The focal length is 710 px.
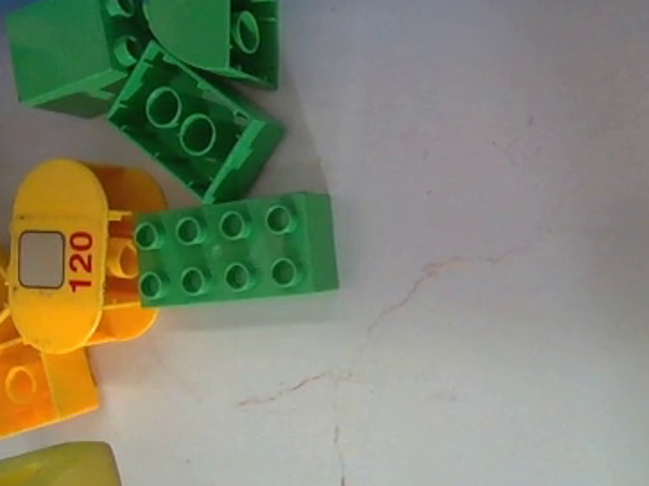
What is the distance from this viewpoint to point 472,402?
0.214 metres

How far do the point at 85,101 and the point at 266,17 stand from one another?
6.9 cm

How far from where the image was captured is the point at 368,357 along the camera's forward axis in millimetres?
228

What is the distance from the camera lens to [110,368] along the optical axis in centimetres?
27.0

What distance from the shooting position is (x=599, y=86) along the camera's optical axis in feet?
0.647

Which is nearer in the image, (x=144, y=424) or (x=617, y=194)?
(x=617, y=194)

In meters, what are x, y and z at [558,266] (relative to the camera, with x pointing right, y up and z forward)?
(0.069, -0.007, 0.203)

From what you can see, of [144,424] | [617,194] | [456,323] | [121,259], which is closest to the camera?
[617,194]

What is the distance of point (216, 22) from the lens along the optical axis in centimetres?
21.3

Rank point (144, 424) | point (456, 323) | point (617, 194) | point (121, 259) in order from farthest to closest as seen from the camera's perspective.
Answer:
point (144, 424)
point (121, 259)
point (456, 323)
point (617, 194)

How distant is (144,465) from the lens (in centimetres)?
26.4

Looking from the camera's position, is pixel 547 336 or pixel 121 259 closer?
pixel 547 336

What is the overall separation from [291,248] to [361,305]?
31 millimetres

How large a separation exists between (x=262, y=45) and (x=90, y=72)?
55 mm

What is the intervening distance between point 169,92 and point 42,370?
0.106 metres

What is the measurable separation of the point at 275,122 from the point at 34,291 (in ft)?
0.314

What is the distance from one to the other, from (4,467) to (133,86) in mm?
171

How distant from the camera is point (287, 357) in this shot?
24.0cm

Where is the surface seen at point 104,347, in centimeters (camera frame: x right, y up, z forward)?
(-7.9, -3.8, 27.0)

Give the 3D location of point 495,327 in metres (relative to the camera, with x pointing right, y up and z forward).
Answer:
(0.052, -0.026, 0.211)

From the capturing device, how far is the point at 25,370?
25.9 centimetres

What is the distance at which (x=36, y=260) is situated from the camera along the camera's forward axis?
0.241 metres

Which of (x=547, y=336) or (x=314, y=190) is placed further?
(x=314, y=190)
